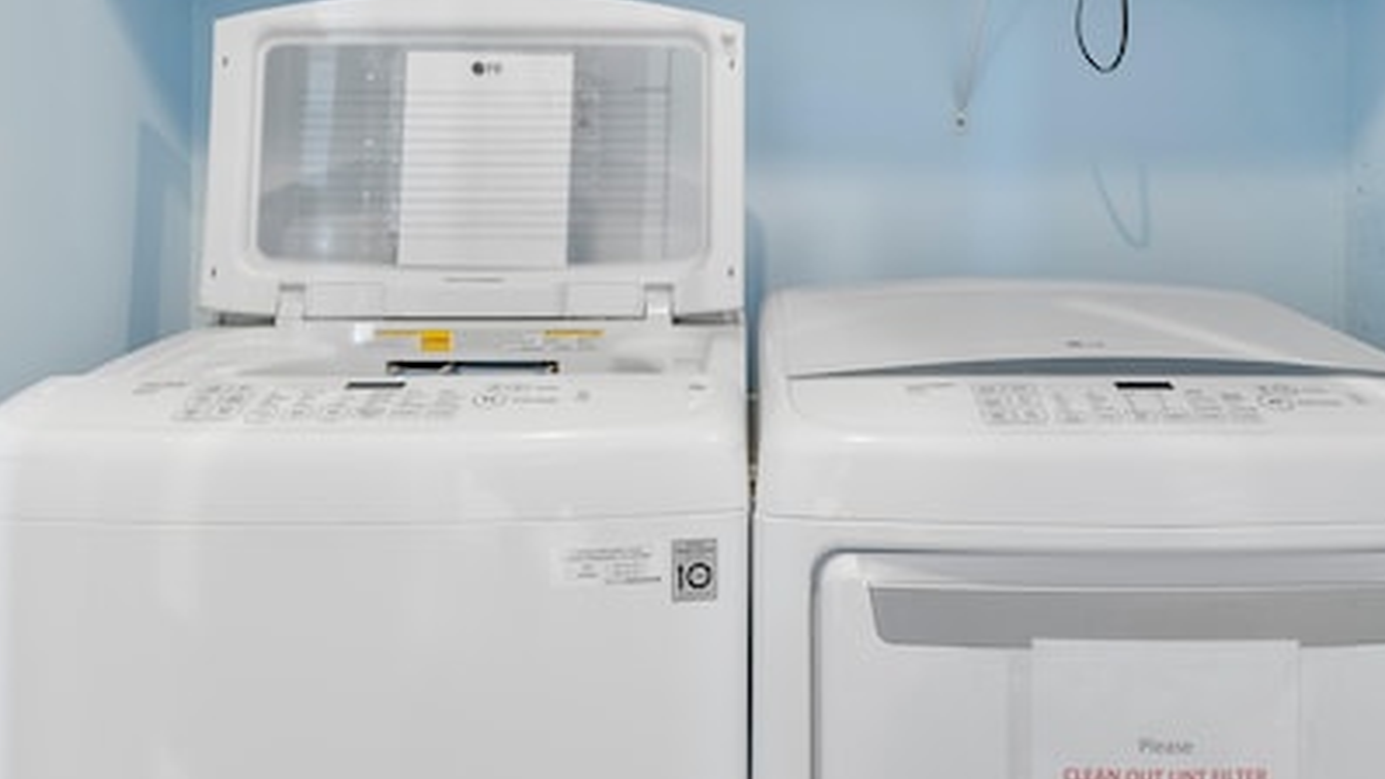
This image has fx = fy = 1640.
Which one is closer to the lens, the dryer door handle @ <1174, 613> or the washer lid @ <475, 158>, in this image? The dryer door handle
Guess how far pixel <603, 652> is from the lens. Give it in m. 1.285 metres
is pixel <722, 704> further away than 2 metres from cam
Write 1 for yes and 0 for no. 0
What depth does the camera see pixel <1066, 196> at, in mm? 2066 millimetres
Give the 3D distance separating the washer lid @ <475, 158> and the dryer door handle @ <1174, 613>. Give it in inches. 31.7 inches
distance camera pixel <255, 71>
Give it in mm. 1672 millimetres
